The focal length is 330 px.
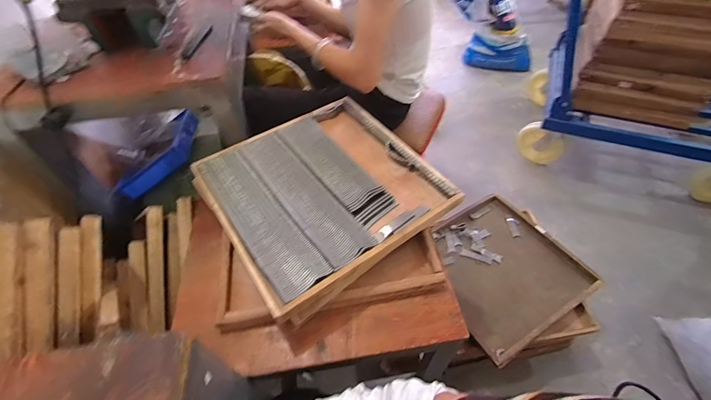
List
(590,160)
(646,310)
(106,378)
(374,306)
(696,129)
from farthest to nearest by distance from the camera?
1. (590,160)
2. (696,129)
3. (646,310)
4. (374,306)
5. (106,378)

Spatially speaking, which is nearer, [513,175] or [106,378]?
[106,378]

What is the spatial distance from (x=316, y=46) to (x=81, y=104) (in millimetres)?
496

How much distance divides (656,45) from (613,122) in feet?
0.975

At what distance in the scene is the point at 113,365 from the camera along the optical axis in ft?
1.102

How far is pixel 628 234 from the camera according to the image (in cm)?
122.0

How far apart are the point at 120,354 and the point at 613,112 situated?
1.604 metres

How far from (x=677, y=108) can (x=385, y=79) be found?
1157 mm

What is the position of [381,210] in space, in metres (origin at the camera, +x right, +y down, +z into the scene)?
(0.048, 0.019, 0.628)

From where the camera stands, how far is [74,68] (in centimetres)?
71.1

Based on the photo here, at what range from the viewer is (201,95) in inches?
27.20

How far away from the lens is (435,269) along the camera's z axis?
2.001 feet

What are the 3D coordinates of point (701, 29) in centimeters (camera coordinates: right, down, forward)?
(104.1, -51.2, 100.6)

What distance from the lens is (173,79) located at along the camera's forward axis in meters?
0.677

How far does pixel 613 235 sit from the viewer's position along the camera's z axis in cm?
120.9

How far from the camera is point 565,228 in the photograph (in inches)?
49.09

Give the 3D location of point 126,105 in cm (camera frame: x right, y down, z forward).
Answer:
(-46.1, -19.0, 67.2)

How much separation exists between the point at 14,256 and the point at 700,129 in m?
1.941

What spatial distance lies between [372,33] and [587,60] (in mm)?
948

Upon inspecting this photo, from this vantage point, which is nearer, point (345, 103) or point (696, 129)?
point (345, 103)

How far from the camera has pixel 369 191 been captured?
0.645 meters

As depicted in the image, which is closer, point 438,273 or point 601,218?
point 438,273

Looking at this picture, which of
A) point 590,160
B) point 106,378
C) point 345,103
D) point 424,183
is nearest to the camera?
point 106,378
